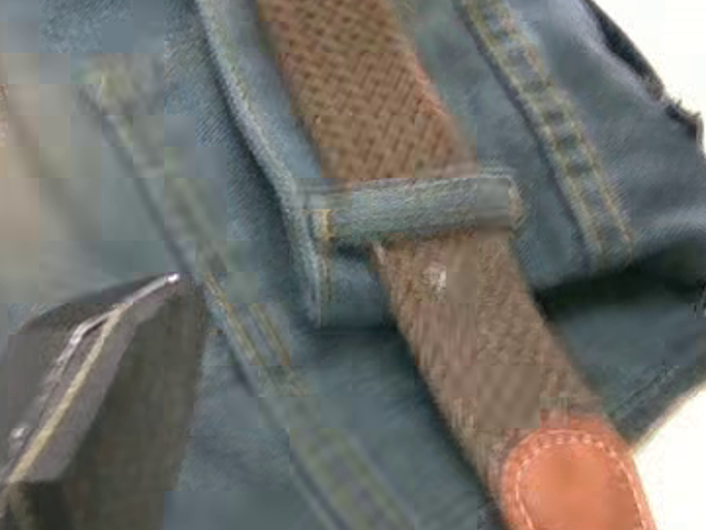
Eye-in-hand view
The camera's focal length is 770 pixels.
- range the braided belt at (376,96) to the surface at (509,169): 4.7 cm
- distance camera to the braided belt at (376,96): 24.0 cm
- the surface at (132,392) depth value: 7.4 cm
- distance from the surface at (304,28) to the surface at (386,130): 4.7 cm
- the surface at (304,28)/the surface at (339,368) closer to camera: the surface at (339,368)
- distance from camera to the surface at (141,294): 8.4 cm
